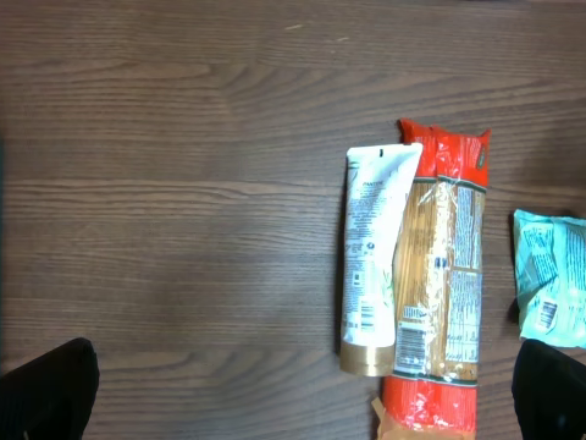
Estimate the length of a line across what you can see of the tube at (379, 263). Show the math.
True span ≈ 20.8 cm
Edge pixels: (376, 376), (384, 146)
Span in pixels = √((384 − 376)² + (376 − 146)²) = 230 px
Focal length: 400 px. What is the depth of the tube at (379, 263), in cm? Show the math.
Depth = focal length × true span / span in pixels = 400 × 20.8 / 230 = 36.2 cm
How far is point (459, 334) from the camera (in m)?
0.357
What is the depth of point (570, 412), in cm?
6.9
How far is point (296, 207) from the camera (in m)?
0.394
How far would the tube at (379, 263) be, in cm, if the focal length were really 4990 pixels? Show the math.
Depth = focal length × true span / span in pixels = 4990 × 20.8 / 230 = 451.3 cm
